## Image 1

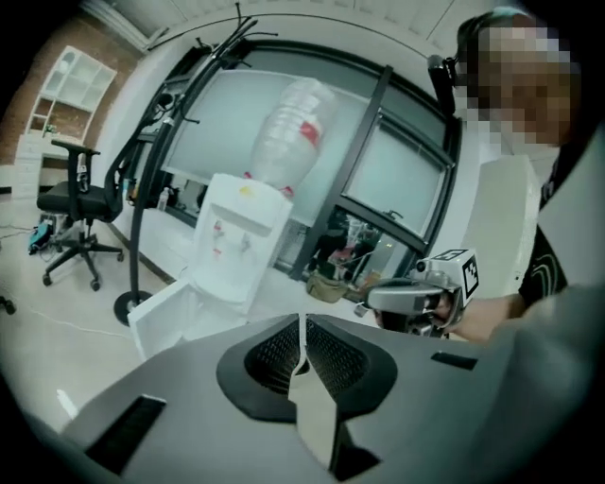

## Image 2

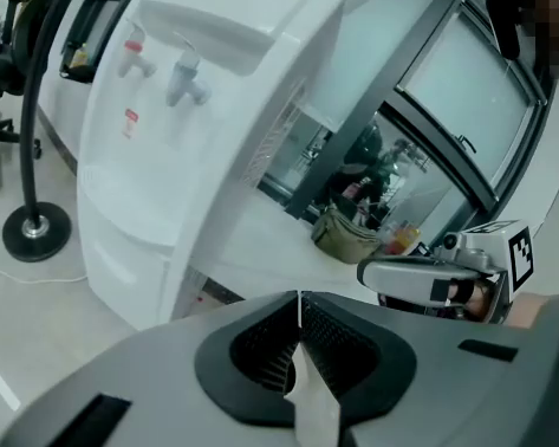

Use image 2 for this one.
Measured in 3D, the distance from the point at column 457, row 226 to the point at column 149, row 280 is 140.4cm.
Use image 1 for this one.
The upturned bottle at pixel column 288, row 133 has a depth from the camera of 41.9cm.
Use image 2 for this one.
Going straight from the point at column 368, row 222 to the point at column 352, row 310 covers 104.3cm.
